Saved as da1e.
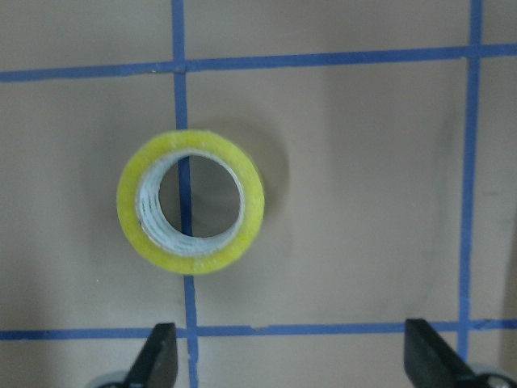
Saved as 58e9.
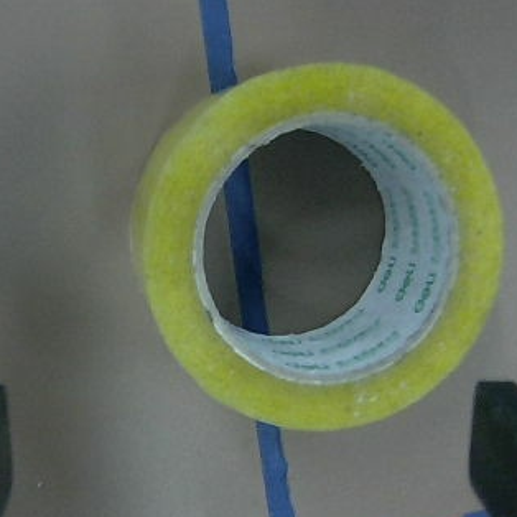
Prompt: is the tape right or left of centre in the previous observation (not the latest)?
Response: left

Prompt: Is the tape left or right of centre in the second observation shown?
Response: right

